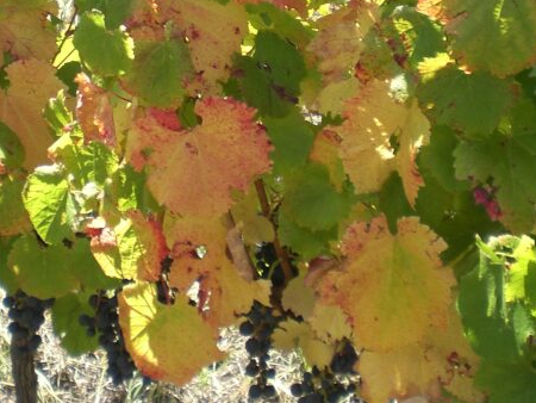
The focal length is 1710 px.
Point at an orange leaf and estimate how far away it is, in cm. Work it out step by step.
Position in the image: (201, 156)
Endpoints: (135, 167), (270, 144)
Span in the image = sqrt((270 - 135)**2 + (167 - 144)**2) = 137 px
Real span ~ 11.2 cm
Depth = focal length * real span / span in the image = 1710 * 11.2 / 137 = 139.8 cm
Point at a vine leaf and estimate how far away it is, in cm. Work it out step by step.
Position in the image: (399, 310)
Endpoints: (372, 219), (425, 401)
Span in the image = sqrt((425 - 372)**2 + (401 - 219)**2) = 190 px
Real span ~ 15.3 cm
Depth = focal length * real span / span in the image = 1710 * 15.3 / 190 = 137.7 cm
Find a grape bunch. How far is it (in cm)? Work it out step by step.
Position in the image: (260, 351)
Endpoints: (257, 302), (261, 400)
Span in the image = sqrt((261 - 257)**2 + (400 - 302)**2) = 98 px
Real span ~ 9.9 cm
Depth = focal length * real span / span in the image = 1710 * 9.9 / 98 = 172.7 cm
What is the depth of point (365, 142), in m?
1.377
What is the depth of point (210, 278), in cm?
152.1
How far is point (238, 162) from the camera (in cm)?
140.0
